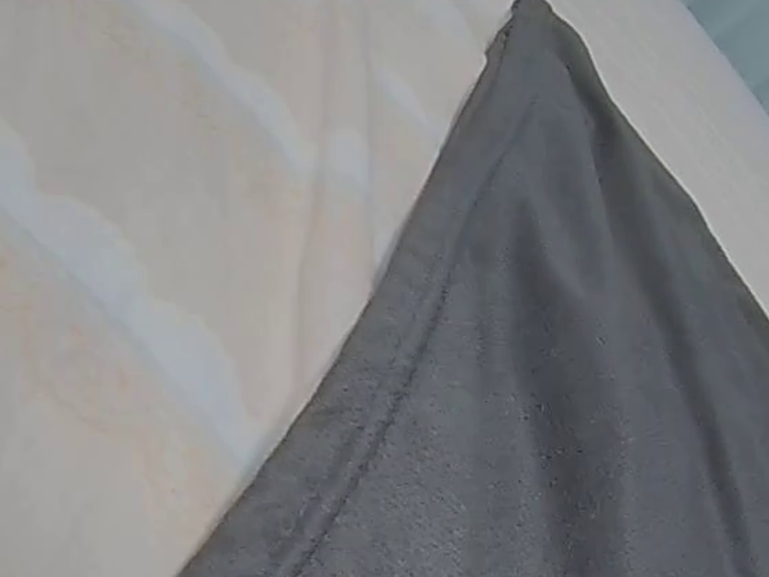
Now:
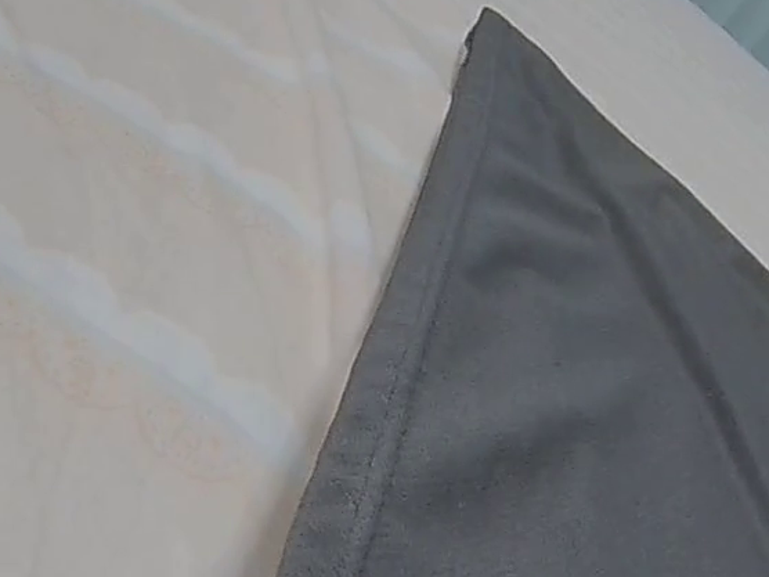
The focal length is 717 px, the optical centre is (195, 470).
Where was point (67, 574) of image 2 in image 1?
out of view
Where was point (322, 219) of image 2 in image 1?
[316, 142]
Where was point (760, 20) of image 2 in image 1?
out of view
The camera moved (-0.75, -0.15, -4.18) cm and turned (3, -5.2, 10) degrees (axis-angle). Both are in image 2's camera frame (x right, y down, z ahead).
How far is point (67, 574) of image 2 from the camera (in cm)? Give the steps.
Same point in image 1: out of view, so can't triangulate
Estimated depth ≈ 13.9 cm
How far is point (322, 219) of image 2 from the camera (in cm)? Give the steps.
Same point in image 1: (316, 142)
Lens distortion: too large to triangulate
Estimated depth ≈ 21.5 cm
